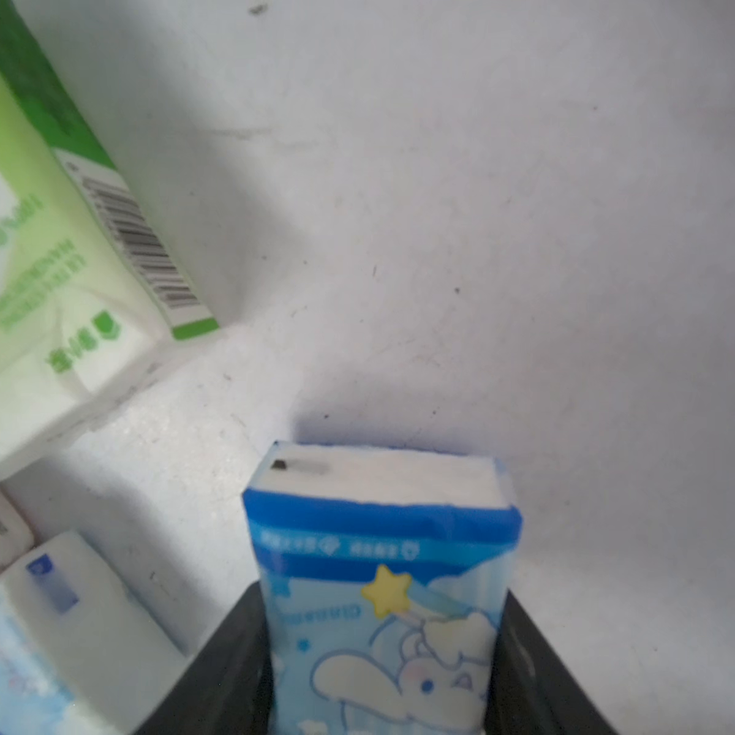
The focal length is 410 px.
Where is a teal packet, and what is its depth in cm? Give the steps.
Pixel: (383, 531)
Edge pixels: (262, 588), (507, 588)
Span in pixels = 507 - 262 = 245 px
True span ≈ 4.3 cm
Distance from the camera = focal length × true span / span in pixels = 410 × 4.3 / 245 = 7.2 cm
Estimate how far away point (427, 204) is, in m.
0.086
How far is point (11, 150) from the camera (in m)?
0.064
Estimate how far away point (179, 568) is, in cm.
11.3
